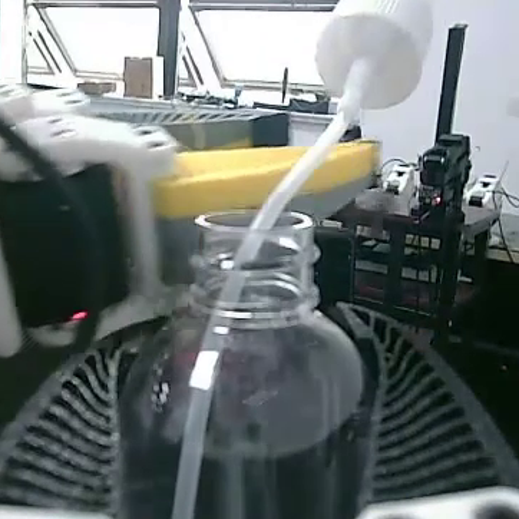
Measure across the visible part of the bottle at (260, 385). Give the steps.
Real span: about 4.0 cm
Opposite edges: (125, 385), (370, 385)
Span in the image = 370 - 125 = 245 px
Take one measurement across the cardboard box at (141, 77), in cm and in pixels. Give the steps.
Real span: about 17.2 cm
Opposite edges: (124, 77), (162, 77)
Span in the image = 162 - 124 = 38 px
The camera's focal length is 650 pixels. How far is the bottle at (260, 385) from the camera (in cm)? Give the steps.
Depth = focal length * real span / span in the image = 650 * 4.0 / 245 = 10.6 cm
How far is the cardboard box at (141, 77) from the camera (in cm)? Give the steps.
Depth = focal length * real span / span in the image = 650 * 17.2 / 38 = 294.2 cm
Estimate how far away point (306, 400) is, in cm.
10.3
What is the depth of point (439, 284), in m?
1.55
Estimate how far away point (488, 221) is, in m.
1.62
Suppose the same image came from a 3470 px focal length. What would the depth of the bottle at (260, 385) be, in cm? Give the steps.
Depth = focal length * real span / span in the image = 3470 * 4.0 / 245 = 56.7 cm
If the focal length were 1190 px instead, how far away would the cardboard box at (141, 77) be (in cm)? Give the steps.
Depth = focal length * real span / span in the image = 1190 * 17.2 / 38 = 538.6 cm
